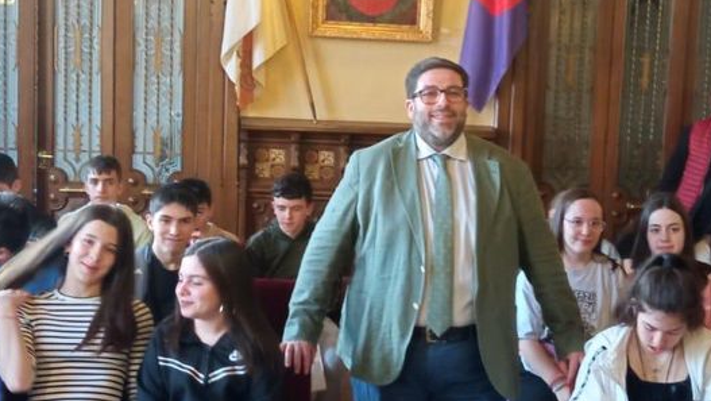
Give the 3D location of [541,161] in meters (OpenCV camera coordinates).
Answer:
(1.11, -0.23, 7.07)

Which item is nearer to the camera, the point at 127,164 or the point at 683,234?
the point at 683,234

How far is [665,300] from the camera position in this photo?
3.06 meters

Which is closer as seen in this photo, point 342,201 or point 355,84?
point 342,201

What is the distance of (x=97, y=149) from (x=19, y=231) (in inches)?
118

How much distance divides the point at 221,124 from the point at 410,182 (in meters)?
3.76

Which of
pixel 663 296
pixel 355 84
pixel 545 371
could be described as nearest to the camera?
pixel 663 296

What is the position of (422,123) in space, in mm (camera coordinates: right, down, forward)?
(185, -210, 3240)

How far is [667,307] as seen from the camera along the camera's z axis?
3.06m

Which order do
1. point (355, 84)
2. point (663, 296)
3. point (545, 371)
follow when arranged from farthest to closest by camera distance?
point (355, 84)
point (545, 371)
point (663, 296)

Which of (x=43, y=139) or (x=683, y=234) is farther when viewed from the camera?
(x=43, y=139)

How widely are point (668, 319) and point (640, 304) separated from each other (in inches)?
3.4

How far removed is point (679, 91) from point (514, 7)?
1.20m

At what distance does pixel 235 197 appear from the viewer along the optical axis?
22.6ft

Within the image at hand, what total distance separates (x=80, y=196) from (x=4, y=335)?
12.8ft

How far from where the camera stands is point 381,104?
22.8 feet

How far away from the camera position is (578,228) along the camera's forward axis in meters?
4.07

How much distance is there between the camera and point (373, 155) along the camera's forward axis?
3.29m

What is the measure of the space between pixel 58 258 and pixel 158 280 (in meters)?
0.76

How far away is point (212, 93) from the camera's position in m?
6.87

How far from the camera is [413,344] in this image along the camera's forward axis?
10.6 feet

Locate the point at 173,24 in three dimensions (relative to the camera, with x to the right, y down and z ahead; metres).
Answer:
(-1.06, -1.02, 6.94)

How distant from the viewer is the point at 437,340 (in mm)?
3230
